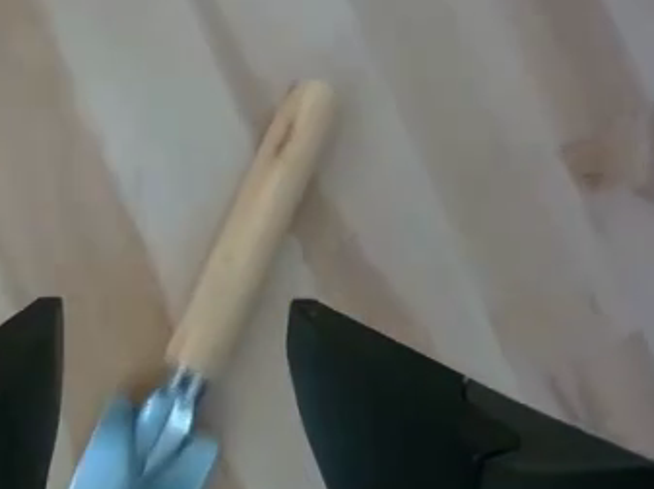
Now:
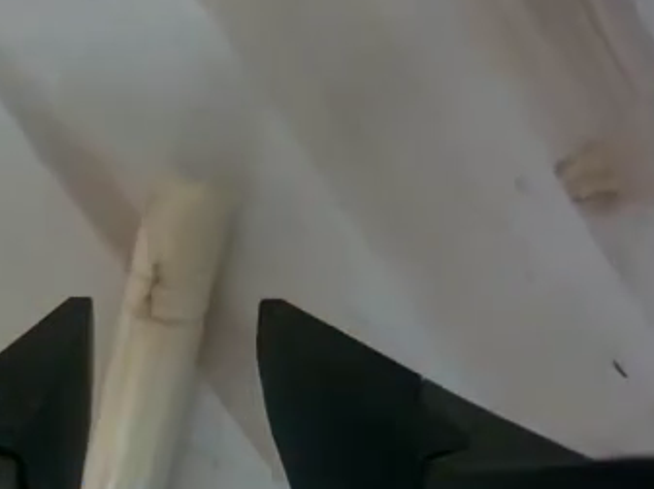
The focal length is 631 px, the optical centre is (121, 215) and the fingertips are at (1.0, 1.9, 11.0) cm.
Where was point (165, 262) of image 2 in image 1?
[293, 131]
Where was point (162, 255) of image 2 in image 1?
[292, 126]
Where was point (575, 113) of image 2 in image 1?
[580, 115]
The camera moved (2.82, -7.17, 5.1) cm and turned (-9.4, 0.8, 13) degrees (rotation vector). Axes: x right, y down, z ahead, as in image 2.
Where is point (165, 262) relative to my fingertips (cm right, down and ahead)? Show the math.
Match in image 1: (293, 131)
Lens distortion: small
With the camera's turn undone = (293, 131) rotated by (9.4, -0.8, -13) degrees = (254, -14)
Shift in y = -14 − 262 = -276 px
Pixels from centre = -14 − 215 = -229 px
Depth = (focal length × move down − pixels from centre × move ahead) ÷ shift = (631 × (-7.17) − (-229) × 5.1) ÷ (-276) = (-4524.27 − (-1167.9)) ÷ (-276) = -3356.37 ÷ (-276) = 12.2 cm
Right of the camera = (x − centre x) × depth ÷ focal length = (165 − 121) × 12.2 ÷ 631 = 0.9 cm
Down from the camera = (y − centre y) × depth ÷ focal length = (262 − 215) × 12.2 ÷ 631 = 0.9 cm
From the fingertips = (right, down, depth) − fingertips = (0.9, 0.9, 12.2) − (1.0, 1.9, 11.0) = (-0.1, -1.0, 1.2) cm
Between the fingers? maybe
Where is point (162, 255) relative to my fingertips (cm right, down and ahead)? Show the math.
Match in image 1: (292, 126)
Lens distortion: small
With the camera's turn undone = (292, 126) rotated by (9.4, -0.8, -13) degrees = (252, -19)
Shift in y = -19 − 255 = -274 px
Pixels from centre = -19 − 215 = -234 px
Depth = (focal length × move down − pixels from centre × move ahead) ÷ shift = (631 × (-7.17) − (-234) × 5.1) ÷ (-274) = (-4524.27 − (-1193.4)) ÷ (-274) = -3330.87 ÷ (-274) = 12.2 cm
Right of the camera = (x − centre x) × depth ÷ focal length = (162 − 121) × 12.2 ÷ 631 = 0.8 cm
Down from the camera = (y − centre y) × depth ÷ focal length = (255 − 215) × 12.2 ÷ 631 = 0.8 cm
From the fingertips = (right, down, depth) − fingertips = (0.8, 0.8, 12.2) − (1.0, 1.9, 11.0) = (-0.2, -1.1, 1.2) cm
Between the fingers? no
